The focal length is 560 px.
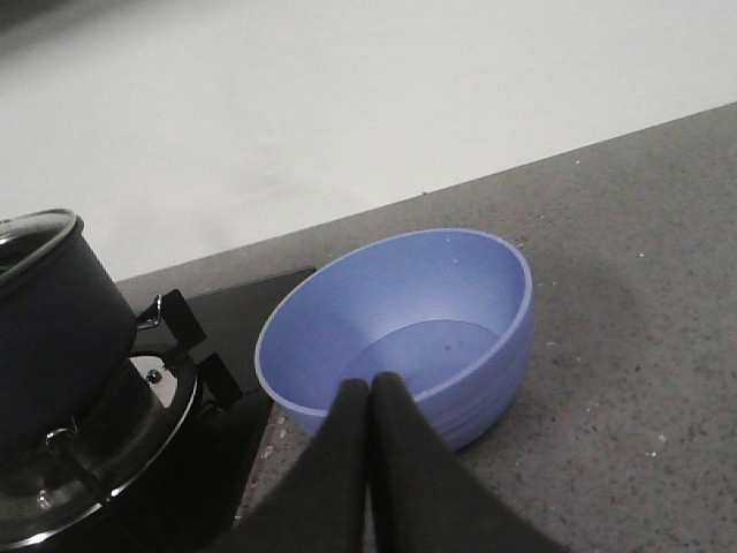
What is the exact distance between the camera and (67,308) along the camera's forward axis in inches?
12.42

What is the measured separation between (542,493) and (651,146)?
0.35 metres

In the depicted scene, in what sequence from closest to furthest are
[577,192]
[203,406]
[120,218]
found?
[203,406] < [577,192] < [120,218]

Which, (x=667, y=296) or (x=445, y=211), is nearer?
(x=667, y=296)

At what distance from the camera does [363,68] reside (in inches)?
21.12

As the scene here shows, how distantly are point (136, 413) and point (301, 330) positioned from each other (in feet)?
0.47

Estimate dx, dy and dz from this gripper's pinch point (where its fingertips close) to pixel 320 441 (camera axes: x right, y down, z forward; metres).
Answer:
(-0.009, -0.005, -0.031)

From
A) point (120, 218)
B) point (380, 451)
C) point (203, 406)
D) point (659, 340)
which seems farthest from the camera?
point (120, 218)

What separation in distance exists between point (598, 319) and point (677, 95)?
312mm

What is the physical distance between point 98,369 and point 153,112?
33.0cm

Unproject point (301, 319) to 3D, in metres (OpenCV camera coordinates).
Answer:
(-0.043, 0.033, 0.334)

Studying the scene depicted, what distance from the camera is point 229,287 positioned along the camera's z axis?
532 millimetres

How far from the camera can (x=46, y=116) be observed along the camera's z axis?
58.4 centimetres

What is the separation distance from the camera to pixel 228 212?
62.6 centimetres

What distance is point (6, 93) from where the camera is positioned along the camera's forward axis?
0.57 meters

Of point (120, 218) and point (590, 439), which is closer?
point (590, 439)

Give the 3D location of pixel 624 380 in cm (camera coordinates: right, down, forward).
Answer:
(12.8, 5.9, 28.9)

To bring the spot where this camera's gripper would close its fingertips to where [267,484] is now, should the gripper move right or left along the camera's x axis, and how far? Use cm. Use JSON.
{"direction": "left", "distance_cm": 6.0}

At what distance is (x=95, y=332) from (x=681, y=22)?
52.7cm

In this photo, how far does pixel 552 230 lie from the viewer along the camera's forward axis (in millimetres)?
435

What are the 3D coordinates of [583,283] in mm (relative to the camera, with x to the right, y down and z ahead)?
(136, 13, 367)

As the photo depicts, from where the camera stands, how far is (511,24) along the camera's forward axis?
508 mm

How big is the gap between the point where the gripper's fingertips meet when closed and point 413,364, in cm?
22.3

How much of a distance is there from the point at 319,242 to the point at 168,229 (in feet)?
0.65

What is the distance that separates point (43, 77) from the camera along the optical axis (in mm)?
564

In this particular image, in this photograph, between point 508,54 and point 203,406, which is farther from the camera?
point 508,54

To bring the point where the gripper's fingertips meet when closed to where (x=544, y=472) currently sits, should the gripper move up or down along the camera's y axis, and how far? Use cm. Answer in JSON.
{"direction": "down", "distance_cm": 6.4}
